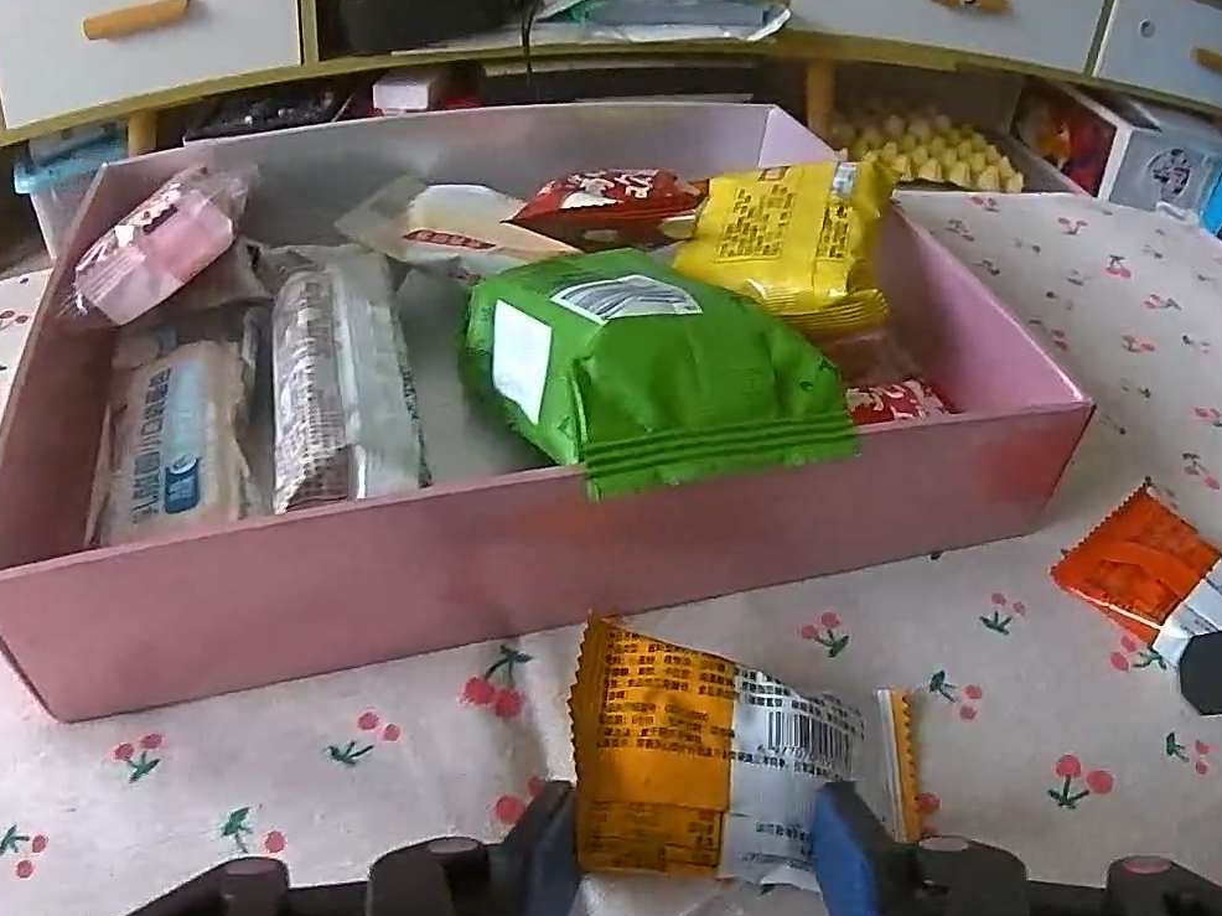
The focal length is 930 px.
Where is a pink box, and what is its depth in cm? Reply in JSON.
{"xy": [487, 559], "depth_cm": 17.1}
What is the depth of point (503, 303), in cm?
20.9
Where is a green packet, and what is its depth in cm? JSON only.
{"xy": [645, 374], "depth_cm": 16.7}
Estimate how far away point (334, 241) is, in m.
0.285
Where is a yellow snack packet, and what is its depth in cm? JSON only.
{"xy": [700, 760], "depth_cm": 14.9}
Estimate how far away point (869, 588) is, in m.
0.216
